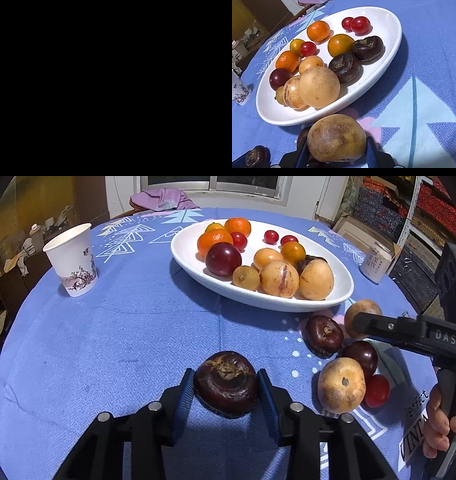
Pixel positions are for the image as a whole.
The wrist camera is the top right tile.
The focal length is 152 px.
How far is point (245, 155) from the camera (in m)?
0.197
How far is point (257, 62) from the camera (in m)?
0.494
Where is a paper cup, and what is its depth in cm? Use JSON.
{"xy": [235, 88], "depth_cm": 31.5}
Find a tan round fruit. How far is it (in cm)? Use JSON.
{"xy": [337, 137], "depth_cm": 9.9}
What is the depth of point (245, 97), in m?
0.345
